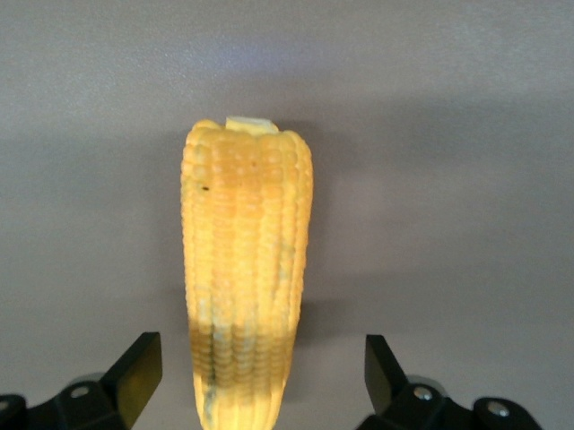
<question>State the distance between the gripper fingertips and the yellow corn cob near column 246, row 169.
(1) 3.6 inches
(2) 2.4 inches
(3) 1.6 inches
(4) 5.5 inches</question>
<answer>(1)</answer>
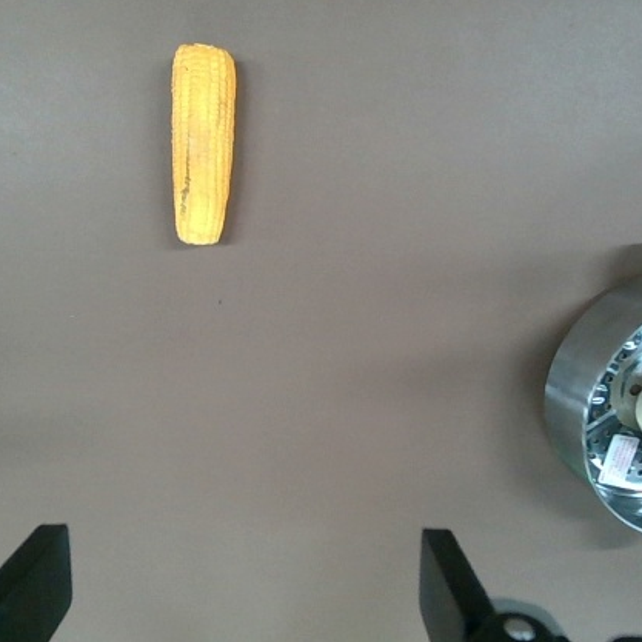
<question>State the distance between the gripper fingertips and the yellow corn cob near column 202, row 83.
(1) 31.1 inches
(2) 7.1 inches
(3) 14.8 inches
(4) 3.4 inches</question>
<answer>(3)</answer>
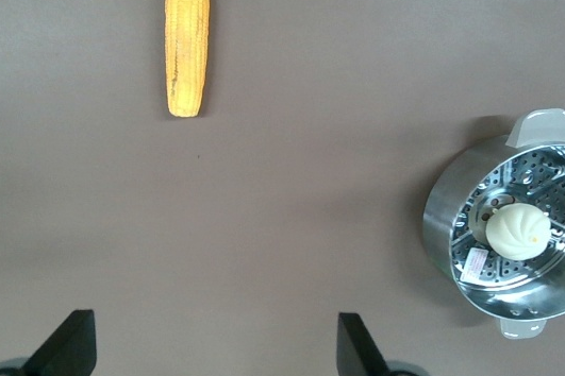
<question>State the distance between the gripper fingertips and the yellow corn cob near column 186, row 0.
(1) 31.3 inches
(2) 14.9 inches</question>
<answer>(2)</answer>
